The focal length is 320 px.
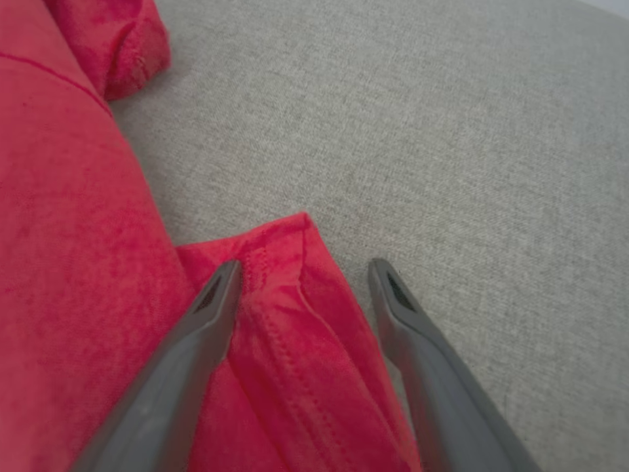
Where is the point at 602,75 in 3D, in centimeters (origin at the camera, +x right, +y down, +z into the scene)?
(13.7, -7.6, 15.0)

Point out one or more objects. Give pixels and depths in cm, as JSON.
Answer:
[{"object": "garment", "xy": [14, 229], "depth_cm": 7.2}]

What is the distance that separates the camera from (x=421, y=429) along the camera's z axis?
6.5 cm

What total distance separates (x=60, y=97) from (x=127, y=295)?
61 mm

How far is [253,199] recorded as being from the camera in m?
0.114

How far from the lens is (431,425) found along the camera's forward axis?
0.061 meters

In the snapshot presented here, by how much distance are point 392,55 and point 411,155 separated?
5.7cm

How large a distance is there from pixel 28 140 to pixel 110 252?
35 mm

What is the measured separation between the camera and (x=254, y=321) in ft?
0.311

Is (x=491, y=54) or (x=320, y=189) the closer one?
(x=320, y=189)

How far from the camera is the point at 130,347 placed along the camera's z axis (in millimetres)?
75

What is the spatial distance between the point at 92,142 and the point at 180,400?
7.6 centimetres

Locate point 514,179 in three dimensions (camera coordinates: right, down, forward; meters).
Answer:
(0.075, -0.021, 0.119)

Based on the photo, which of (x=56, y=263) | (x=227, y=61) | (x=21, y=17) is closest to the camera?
(x=56, y=263)

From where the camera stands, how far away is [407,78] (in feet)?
0.465

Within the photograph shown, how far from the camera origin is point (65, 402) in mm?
64

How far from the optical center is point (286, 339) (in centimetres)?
9.0

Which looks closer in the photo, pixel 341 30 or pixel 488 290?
pixel 488 290
